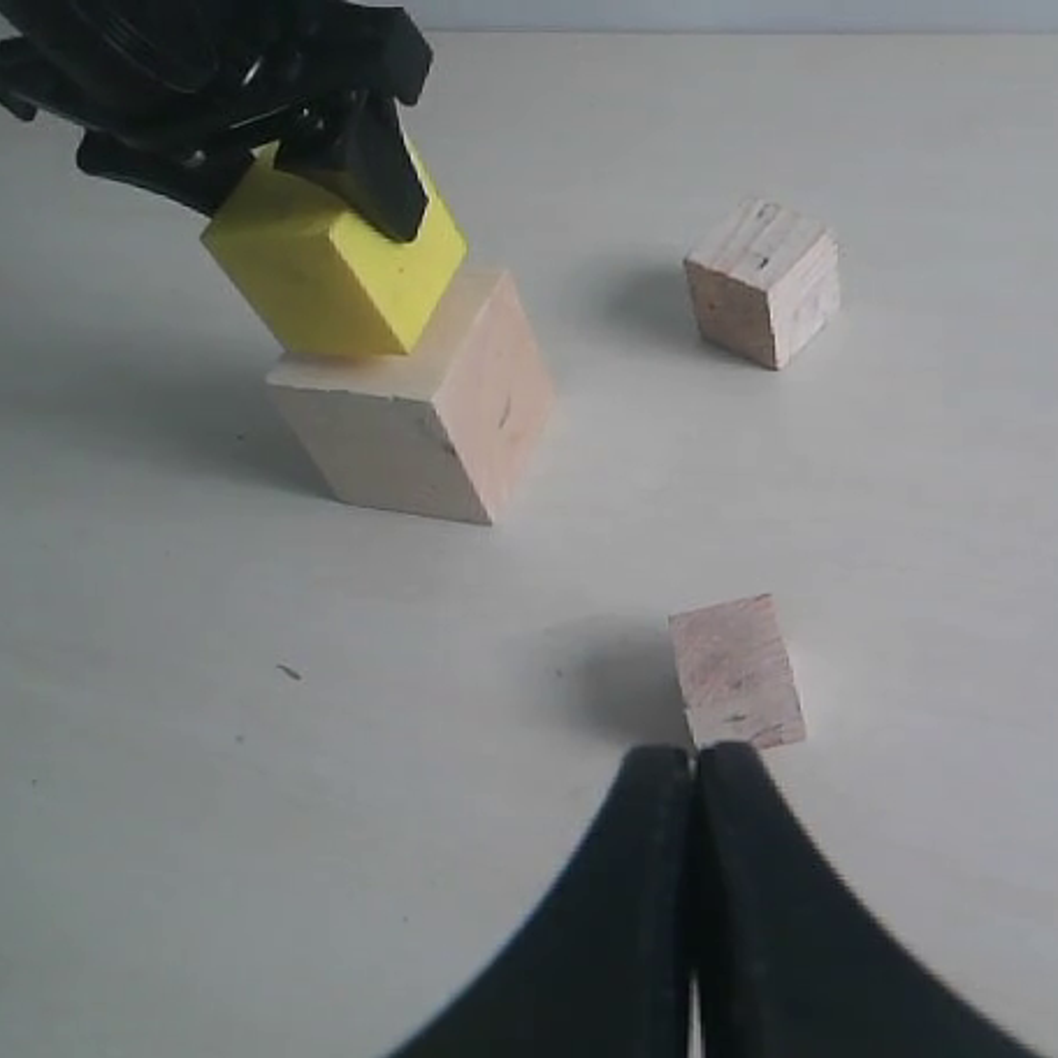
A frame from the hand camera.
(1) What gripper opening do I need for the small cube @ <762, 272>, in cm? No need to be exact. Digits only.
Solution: 8
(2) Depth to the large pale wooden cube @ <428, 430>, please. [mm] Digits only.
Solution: 456
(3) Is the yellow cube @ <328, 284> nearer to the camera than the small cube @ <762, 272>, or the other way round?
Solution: yellow cube
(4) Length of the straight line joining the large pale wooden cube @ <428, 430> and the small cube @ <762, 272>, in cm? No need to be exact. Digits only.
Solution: 16
